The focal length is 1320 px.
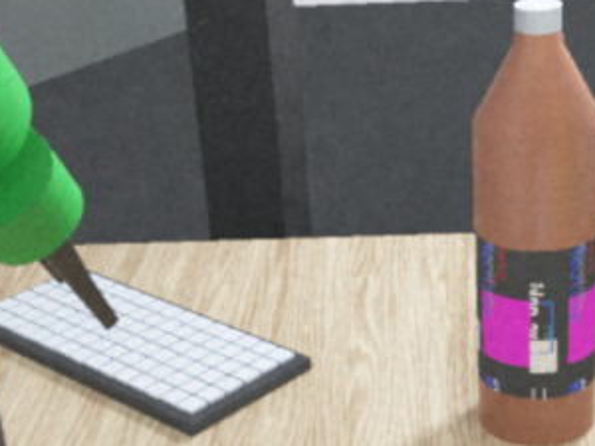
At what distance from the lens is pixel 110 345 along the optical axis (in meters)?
1.099

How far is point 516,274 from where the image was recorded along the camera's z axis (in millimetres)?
889

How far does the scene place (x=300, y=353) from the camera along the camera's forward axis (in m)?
1.067

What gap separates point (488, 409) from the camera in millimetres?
951

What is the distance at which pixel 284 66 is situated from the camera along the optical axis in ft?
7.513

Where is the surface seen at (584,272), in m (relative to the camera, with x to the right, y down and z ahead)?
(0.196, 0.034, 0.893)

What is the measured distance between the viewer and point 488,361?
935 millimetres

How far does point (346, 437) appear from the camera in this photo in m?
0.971

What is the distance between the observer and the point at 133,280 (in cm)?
125.6

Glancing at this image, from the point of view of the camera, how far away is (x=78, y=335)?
1121 millimetres
